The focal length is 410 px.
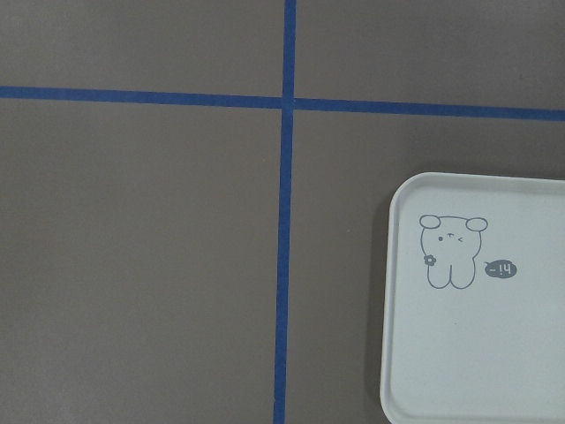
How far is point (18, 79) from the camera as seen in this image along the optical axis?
0.340m

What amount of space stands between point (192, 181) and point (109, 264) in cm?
9.8

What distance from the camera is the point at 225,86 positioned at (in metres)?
0.348

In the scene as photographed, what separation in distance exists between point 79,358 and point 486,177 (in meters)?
0.372

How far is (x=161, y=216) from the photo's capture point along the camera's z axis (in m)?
0.345

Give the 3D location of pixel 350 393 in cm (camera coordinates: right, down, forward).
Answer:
(5.7, 15.3, 35.1)

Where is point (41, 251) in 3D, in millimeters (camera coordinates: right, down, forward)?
(-201, 31, 341)

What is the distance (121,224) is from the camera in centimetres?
34.4

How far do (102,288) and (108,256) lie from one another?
2.7 centimetres

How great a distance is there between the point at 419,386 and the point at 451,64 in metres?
0.280

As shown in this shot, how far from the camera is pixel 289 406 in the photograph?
0.349m

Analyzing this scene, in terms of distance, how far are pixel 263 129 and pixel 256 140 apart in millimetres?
12

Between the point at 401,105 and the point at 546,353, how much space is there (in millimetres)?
251

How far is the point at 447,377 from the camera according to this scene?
0.352m

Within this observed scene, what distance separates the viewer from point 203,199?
0.347 metres

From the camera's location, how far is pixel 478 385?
354mm

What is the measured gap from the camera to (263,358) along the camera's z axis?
1.143ft

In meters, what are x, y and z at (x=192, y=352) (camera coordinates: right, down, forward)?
(-0.077, 0.117, 0.346)
